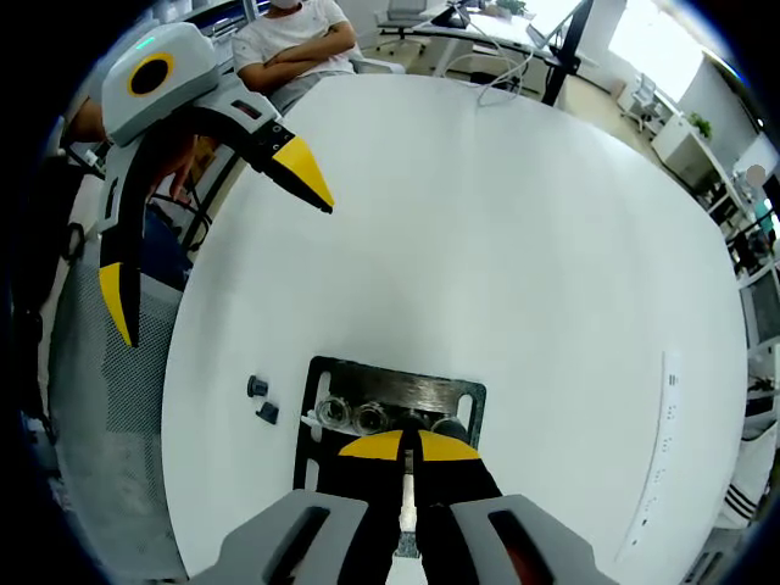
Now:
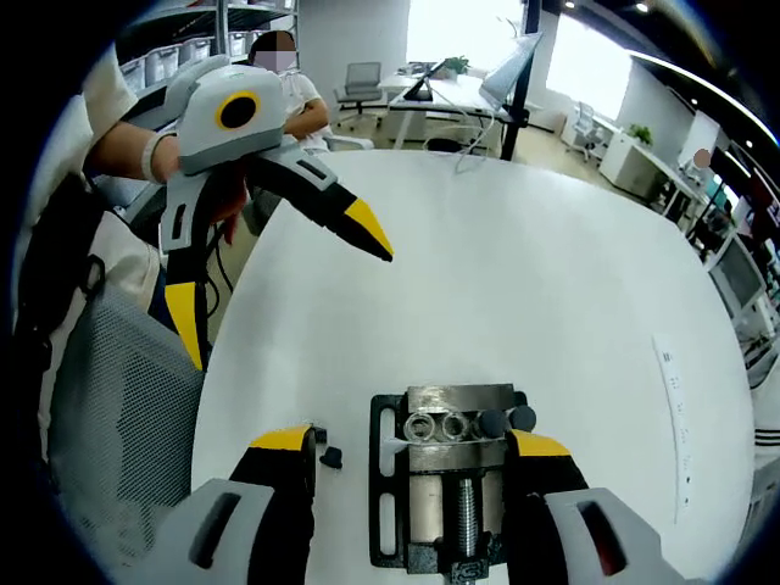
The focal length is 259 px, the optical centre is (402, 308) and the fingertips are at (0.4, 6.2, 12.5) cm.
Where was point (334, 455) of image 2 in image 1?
[269, 412]
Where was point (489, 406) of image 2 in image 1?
[426, 403]
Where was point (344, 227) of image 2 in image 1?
[278, 173]
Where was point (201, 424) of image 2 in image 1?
[171, 366]
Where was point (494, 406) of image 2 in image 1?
[433, 404]
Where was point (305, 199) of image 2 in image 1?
[240, 141]
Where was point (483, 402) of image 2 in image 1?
[420, 398]
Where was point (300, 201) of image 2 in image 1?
[236, 144]
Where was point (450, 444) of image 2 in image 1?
[360, 435]
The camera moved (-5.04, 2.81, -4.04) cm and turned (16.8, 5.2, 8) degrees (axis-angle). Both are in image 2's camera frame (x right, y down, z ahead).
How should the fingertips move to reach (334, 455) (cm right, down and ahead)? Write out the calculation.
In image 1: (269, 412)
Lens distortion: too large to triangulate
Depth by eye ≈ 17.0 cm
Right of the camera ≈ -5.2 cm
Down from the camera ≈ 11.2 cm
From the fingertips = (right, down, depth) - fingertips = (-5.2, 11.2, 17.0) - (0.4, 6.2, 12.5) = (-5.6, 5.0, 4.5) cm
Is that point where the fingertips would close? no
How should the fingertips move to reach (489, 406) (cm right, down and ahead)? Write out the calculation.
In image 1: (426, 403)
Lens distortion: small
Without the rotation = (426, 403) rotated by (-16.8, -5.2, -8) degrees = (425, 498)
Disparity in y = 498 - 406 = 92 px
Pixels from centre = 498 - 308 = 190 px
Depth = (focal length · move down - pixels from centre · move ahead) / disparity = (259 · 2.81 - 190 · (-4.04)) / 92 = (727.79 - (-767.6)) / 92 = 1495.39 / 92 = 16.3 cm
Right of the camera ≈ 6.0 cm
Down from the camera ≈ 6.8 cm
From the fingertips = (right, down, depth) - fingertips = (6.0, 6.8, 16.3) - (0.4, 6.2, 12.5) = (5.6, 0.6, 3.8) cm
Is that point where the fingertips would close? no
